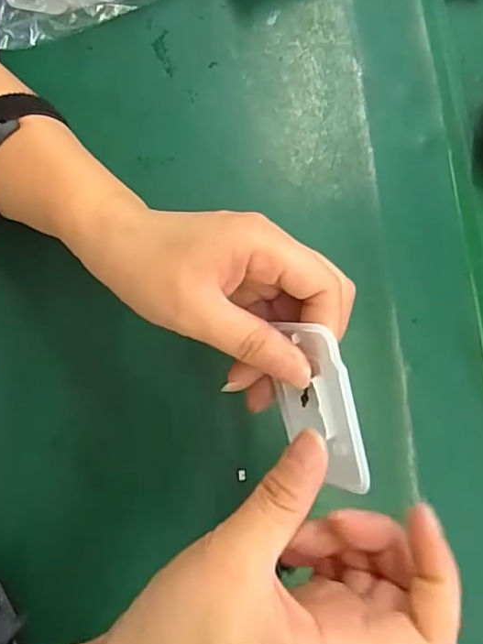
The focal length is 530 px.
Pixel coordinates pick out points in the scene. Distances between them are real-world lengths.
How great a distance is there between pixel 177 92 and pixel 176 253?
0.525 ft

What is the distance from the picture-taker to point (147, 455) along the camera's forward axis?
320 mm

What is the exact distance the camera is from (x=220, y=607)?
21.9 cm

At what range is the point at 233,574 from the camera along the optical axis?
0.223 meters

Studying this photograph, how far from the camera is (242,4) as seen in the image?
0.329 metres

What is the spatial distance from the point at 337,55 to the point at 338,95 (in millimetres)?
29

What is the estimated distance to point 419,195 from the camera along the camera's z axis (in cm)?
33.8

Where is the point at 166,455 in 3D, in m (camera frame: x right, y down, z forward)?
(-0.046, 0.068, 0.320)

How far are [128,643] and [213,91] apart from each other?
0.287 metres

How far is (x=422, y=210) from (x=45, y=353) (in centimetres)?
24.6

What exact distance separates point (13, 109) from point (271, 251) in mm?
157

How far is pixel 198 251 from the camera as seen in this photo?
0.720 ft

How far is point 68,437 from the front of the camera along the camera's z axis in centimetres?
31.5

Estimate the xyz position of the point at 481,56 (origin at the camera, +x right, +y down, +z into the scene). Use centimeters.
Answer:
(16.6, -18.9, 35.4)

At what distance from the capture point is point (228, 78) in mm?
326

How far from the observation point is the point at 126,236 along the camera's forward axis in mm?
225

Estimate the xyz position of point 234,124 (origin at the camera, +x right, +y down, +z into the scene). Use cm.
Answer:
(-0.6, -13.3, 32.6)
